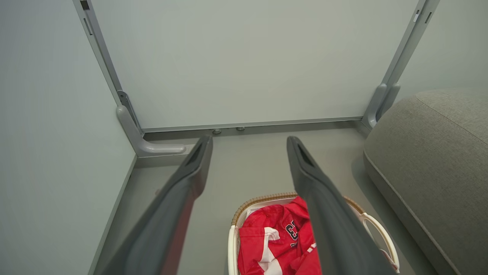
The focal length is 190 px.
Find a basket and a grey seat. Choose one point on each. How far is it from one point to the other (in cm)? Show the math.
Basket: at (278, 199), depth ~ 41.9 cm
Grey seat: at (426, 146), depth ~ 40.3 cm
Gap across the image ~ 35.4 cm
Depth gap = 41.9 - 40.3 = 1.6 cm
Straight-line distance = sqrt(gap across the image**2 + depth gap**2) = sqrt(35.4**2 + 1.6**2) = 35.4 cm
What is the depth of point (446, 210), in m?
0.36
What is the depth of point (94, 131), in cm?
39.6
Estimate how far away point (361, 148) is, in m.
0.77
